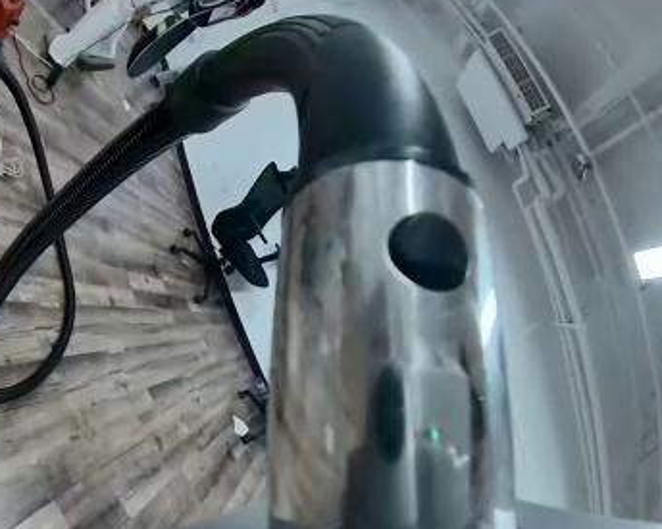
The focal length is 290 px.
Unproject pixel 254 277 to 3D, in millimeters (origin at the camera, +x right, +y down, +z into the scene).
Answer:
(-578, 91, 2254)

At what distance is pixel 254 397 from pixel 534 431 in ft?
9.180

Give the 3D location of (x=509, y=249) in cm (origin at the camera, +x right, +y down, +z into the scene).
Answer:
(173.1, -22.4, 260.7)

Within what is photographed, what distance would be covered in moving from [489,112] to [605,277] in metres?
1.835

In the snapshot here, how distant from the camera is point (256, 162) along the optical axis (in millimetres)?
2825

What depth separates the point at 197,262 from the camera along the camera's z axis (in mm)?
2383

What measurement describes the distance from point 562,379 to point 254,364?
10.314 ft

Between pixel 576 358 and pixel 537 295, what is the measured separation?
771 mm

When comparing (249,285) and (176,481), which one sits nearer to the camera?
(176,481)

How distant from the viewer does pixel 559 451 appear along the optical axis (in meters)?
2.148

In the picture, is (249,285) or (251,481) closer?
(251,481)

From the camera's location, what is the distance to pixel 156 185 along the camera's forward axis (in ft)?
7.137

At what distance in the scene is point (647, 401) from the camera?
66.19 inches

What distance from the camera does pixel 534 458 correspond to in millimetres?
2147

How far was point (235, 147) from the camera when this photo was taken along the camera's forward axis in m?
2.866

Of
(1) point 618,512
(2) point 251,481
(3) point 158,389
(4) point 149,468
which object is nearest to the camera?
(4) point 149,468

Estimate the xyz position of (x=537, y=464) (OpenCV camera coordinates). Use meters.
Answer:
(2.199, 2.059, 2.129)

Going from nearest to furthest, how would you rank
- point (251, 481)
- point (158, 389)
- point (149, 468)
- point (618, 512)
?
point (149, 468) → point (158, 389) → point (251, 481) → point (618, 512)

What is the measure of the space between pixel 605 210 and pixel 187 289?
3515 millimetres

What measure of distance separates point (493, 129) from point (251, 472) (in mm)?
3364

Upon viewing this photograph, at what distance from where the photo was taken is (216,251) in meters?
2.638

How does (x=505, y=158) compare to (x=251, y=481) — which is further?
(x=505, y=158)

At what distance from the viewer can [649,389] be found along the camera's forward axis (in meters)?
1.705
